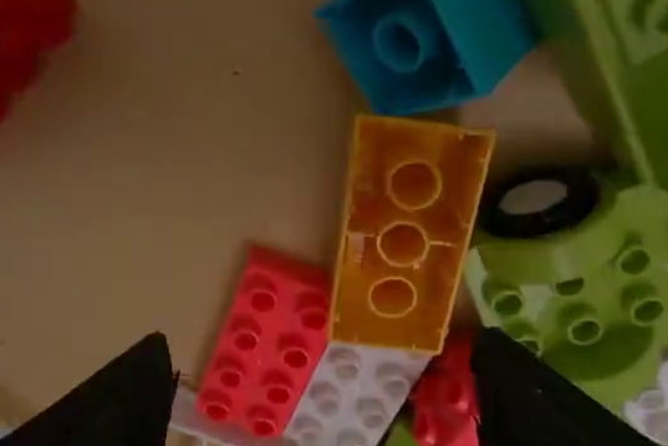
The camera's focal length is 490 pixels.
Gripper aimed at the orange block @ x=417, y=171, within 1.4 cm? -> No
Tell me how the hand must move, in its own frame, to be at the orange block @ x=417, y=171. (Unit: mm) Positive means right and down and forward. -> 22, -24, 36
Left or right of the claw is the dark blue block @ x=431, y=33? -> right
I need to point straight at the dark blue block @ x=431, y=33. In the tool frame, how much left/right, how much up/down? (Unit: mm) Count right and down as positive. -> 23, -56
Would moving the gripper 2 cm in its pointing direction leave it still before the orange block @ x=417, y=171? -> Yes
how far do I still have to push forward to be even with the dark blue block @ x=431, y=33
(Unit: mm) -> 36
